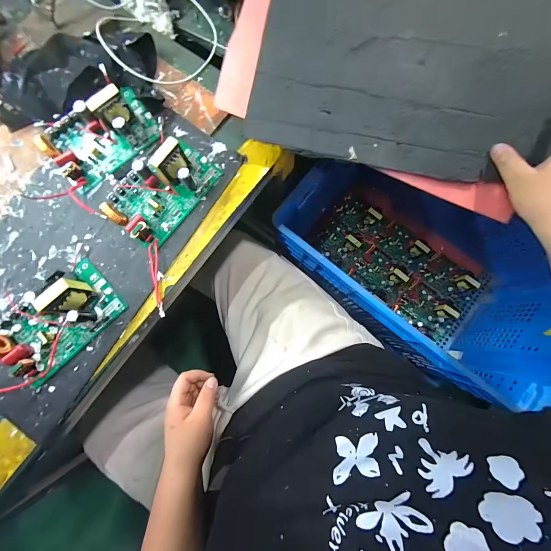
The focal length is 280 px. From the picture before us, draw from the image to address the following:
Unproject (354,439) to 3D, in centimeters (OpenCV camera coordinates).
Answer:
(6.6, 13.7, 23.0)

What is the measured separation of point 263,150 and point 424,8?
25.1 cm

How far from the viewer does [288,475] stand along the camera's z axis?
0.248 meters

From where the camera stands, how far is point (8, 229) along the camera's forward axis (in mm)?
383

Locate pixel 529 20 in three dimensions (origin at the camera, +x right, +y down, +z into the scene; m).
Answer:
(0.292, -0.293, 0.316)

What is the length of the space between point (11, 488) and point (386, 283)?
822 mm

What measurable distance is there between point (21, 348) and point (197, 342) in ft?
2.543

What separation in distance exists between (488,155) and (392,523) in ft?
1.345

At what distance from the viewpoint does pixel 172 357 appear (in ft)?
3.531

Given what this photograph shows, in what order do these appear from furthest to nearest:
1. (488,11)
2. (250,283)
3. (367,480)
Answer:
(250,283)
(488,11)
(367,480)

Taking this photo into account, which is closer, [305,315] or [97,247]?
[97,247]

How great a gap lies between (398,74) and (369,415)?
39.1 centimetres

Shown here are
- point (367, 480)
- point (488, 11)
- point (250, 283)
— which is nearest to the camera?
point (367, 480)

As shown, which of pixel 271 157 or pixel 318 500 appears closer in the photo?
pixel 318 500

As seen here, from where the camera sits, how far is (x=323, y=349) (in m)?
0.438

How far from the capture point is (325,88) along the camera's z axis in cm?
34.9

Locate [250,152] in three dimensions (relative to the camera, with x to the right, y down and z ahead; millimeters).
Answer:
(-37, -179, 401)

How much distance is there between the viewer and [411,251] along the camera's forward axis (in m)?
0.780

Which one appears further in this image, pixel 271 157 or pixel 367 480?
pixel 271 157

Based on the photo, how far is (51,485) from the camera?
0.484 metres

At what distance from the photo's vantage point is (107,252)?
0.378 meters

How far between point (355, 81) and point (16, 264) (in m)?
0.509

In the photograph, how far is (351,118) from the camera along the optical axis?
1.161 feet
